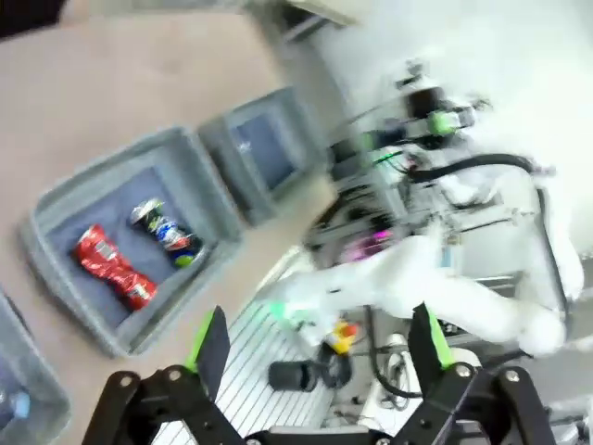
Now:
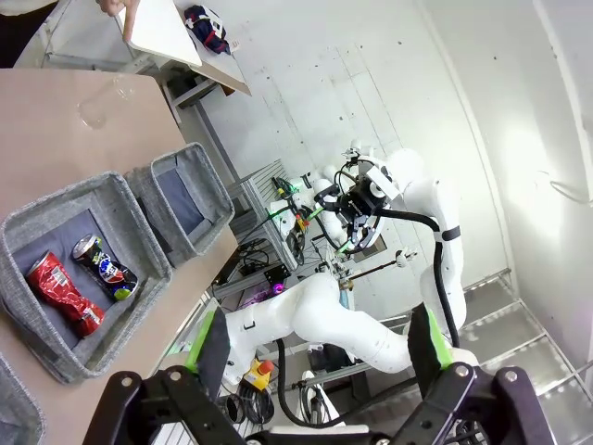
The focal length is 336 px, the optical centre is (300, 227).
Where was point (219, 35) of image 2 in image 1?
out of view
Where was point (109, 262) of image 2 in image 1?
[170, 228]
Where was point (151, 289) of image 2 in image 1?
[219, 255]
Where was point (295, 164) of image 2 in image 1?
hidden
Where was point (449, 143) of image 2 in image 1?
[572, 98]
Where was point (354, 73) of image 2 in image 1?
[472, 13]
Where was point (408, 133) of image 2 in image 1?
[529, 83]
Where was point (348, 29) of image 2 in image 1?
out of view
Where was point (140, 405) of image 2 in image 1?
on the gripper
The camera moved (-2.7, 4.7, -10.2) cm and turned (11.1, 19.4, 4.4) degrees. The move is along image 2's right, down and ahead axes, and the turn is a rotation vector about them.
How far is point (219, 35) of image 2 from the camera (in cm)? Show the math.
Match in image 1: out of view, so can't triangulate
Estimated depth: about 204.1 cm
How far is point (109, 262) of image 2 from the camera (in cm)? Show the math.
Match in image 1: (170, 228)
Lens distortion: too large to triangulate
Estimated depth: about 46.1 cm
